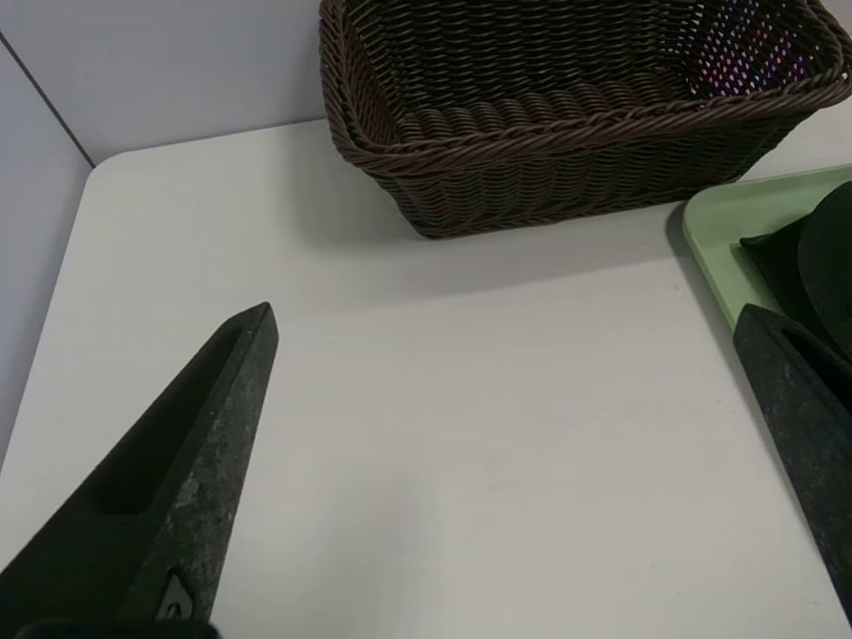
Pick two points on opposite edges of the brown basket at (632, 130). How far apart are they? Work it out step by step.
Real span ≈ 25.9 cm
Edge pixels: (328, 118), (803, 118)
Apparent span = 803 − 328 = 475 px
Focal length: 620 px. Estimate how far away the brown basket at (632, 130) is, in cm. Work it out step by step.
Depth = focal length × real span / apparent span = 620 × 25.9 / 475 = 33.8 cm
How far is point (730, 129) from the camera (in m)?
0.334
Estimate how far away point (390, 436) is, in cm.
34.0
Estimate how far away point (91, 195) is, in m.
0.480
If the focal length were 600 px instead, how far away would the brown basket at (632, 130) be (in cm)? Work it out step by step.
Depth = focal length × real span / apparent span = 600 × 25.9 / 475 = 32.7 cm
